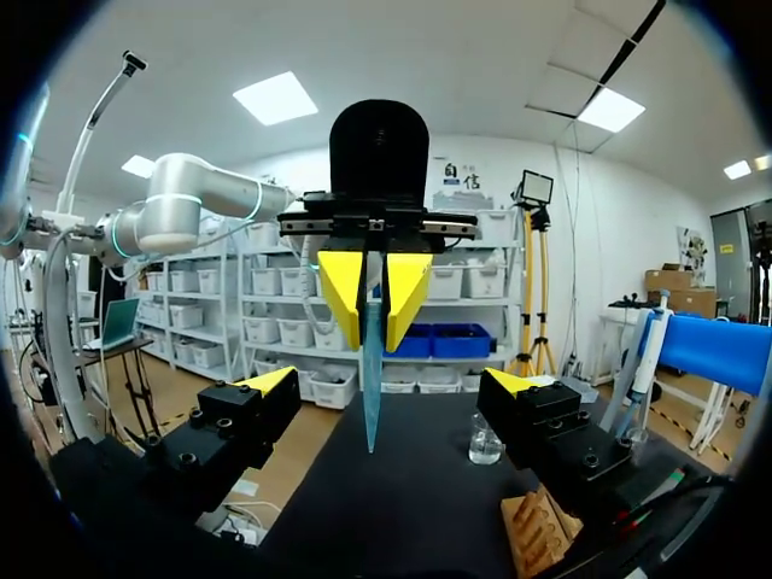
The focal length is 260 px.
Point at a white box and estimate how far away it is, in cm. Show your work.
Position in the image: (446, 278)
Edges: (445, 265), (445, 299)
Apparent size = 299 - 265 = 34 px
Real size ≈ 23.2 cm
Distance from the camera = focal length * real size / apparent size = 260 * 23.2 / 34 = 177.4 cm
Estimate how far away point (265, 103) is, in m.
1.599
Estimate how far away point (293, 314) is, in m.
2.440
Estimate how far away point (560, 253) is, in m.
2.157
